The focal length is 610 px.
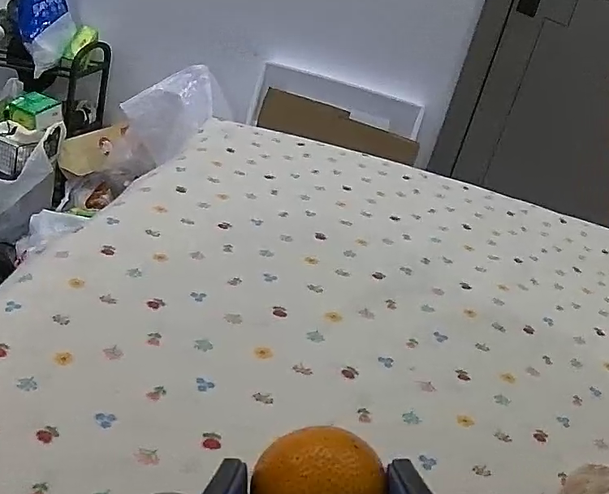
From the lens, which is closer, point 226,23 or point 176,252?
point 176,252

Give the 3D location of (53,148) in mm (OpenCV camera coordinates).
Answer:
(-671, -279, 1519)

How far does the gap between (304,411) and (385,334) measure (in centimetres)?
7.4

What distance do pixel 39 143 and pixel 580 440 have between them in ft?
4.931

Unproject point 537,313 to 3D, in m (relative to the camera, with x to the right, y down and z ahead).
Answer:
(0.140, 0.037, 0.344)

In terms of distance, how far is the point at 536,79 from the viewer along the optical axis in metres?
1.586

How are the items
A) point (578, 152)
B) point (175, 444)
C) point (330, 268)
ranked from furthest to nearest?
point (578, 152)
point (330, 268)
point (175, 444)

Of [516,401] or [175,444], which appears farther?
[516,401]

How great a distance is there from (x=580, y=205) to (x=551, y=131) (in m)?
0.253

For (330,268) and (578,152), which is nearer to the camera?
(330,268)

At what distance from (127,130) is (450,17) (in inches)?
37.39

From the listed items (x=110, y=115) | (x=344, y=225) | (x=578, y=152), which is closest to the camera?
(x=344, y=225)

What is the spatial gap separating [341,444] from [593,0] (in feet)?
5.625

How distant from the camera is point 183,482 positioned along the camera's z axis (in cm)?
18.5

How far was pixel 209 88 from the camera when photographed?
5.219 ft

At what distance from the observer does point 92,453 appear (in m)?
0.186

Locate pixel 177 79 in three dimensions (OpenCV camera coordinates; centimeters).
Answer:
(-34.1, -45.7, 157.3)

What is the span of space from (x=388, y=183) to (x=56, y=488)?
14.08 inches

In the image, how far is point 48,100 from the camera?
4.939 ft

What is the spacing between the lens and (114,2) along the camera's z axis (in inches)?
65.96

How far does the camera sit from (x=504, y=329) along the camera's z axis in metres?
0.320

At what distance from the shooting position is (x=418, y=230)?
0.407 m

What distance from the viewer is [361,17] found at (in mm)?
1607
